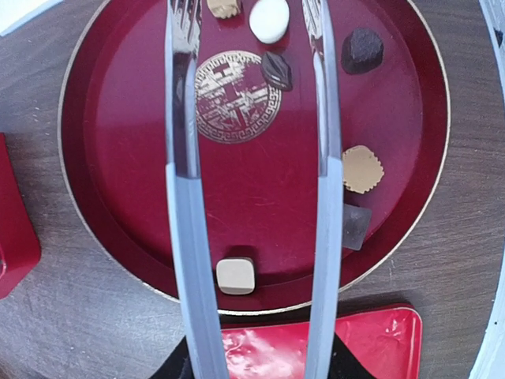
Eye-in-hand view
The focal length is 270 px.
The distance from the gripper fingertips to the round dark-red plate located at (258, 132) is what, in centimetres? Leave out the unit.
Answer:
13.0
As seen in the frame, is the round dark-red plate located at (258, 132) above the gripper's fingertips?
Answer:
yes
